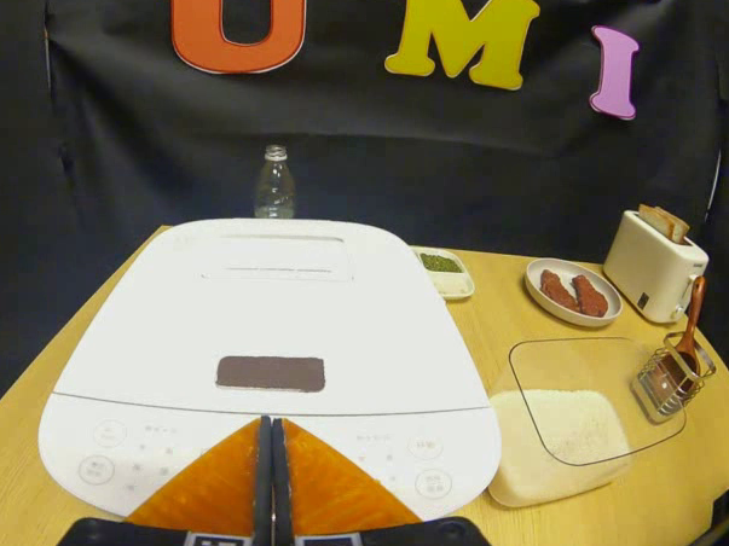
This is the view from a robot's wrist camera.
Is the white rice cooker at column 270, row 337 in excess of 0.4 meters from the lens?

No.

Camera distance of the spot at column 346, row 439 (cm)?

Around 14.5 centimeters.

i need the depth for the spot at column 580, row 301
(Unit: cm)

Around 56.2 centimeters.

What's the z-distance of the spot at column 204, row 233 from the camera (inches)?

Around 11.0 inches.

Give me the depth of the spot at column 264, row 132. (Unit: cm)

Around 66.0 centimeters.

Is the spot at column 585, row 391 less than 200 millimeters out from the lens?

No.

